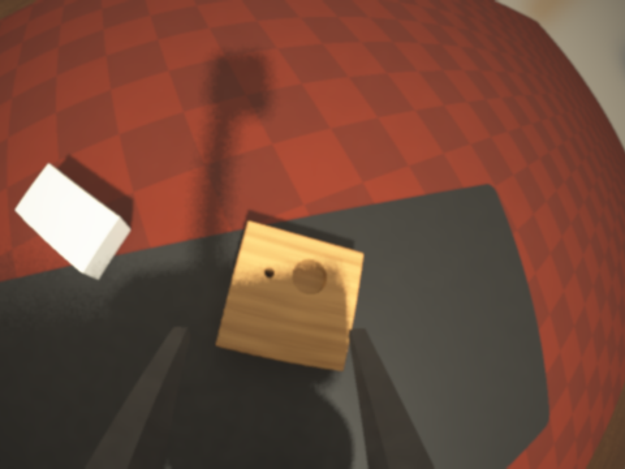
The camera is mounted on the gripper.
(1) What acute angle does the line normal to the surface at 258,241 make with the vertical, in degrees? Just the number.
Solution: 0
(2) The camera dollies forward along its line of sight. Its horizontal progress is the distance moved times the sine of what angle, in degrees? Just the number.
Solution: 24
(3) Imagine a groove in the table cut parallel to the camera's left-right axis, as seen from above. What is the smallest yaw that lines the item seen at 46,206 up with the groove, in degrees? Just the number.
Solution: 27
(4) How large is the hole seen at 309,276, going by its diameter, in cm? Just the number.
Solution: 2
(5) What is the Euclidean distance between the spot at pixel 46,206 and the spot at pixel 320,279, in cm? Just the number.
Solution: 16
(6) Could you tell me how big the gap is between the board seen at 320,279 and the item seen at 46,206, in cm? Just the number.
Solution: 6
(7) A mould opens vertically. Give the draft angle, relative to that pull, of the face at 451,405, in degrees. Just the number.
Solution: 90
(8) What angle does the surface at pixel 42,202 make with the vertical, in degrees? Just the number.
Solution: 90
